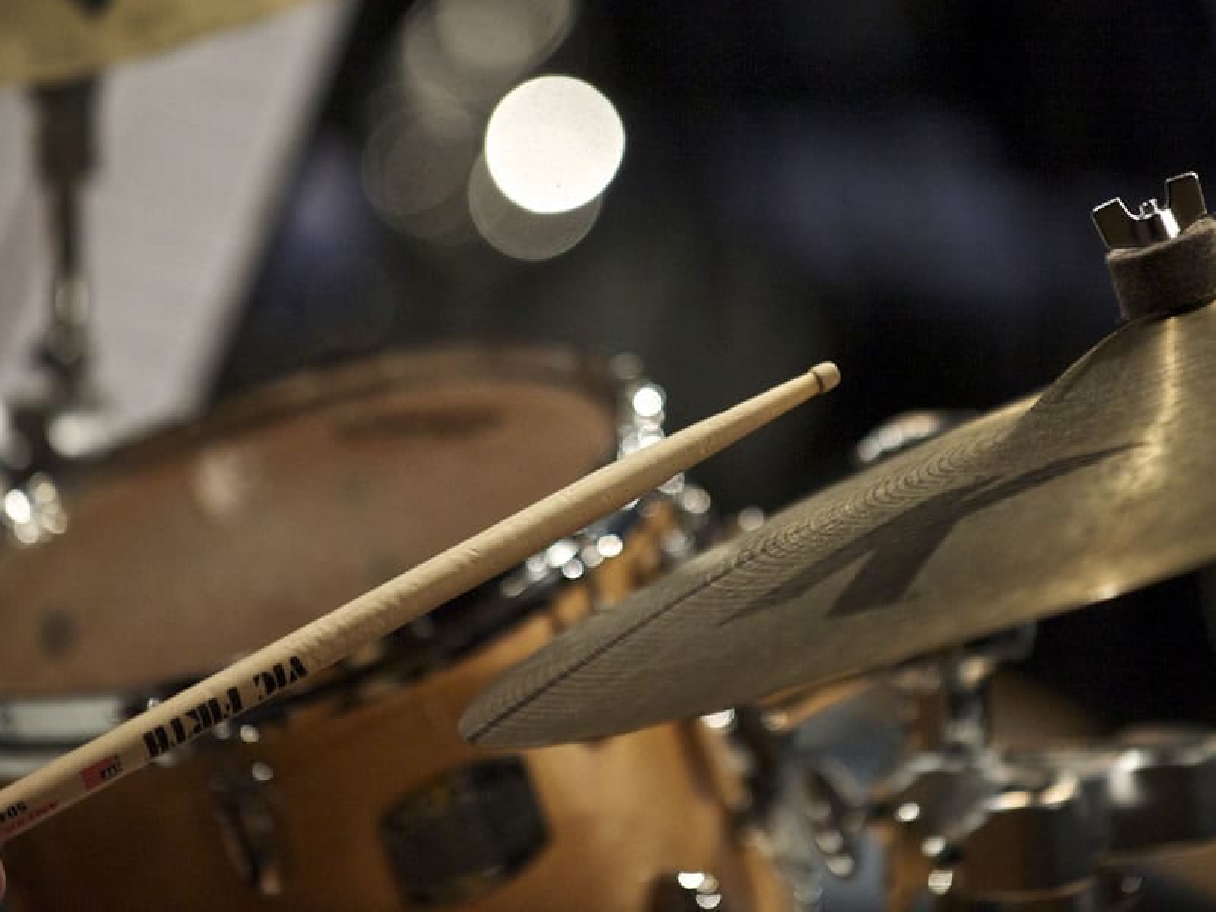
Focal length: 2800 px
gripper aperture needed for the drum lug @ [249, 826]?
2.0 centimeters
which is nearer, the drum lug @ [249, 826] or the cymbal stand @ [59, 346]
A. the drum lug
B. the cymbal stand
A.
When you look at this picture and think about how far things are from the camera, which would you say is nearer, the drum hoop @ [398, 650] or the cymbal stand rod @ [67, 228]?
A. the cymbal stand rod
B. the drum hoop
B.
